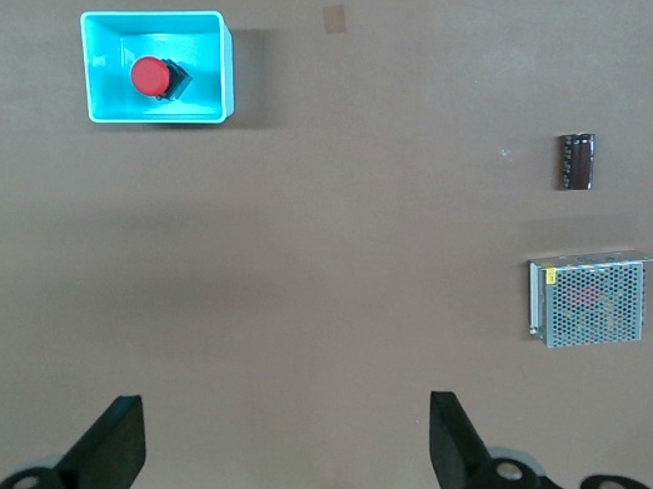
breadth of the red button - 38mm
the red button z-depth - 479mm
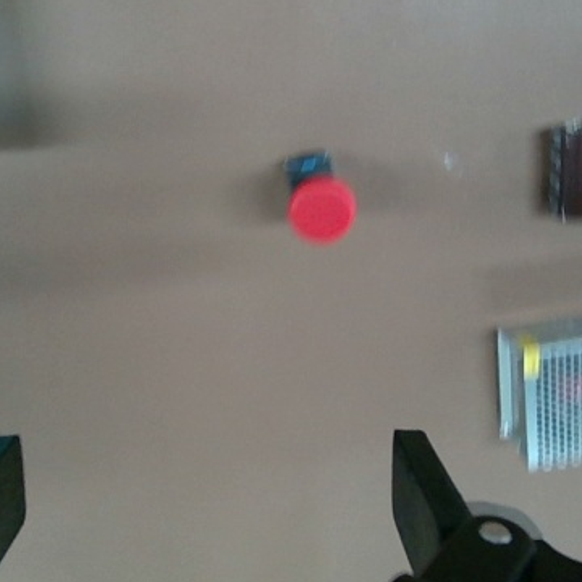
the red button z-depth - 352mm
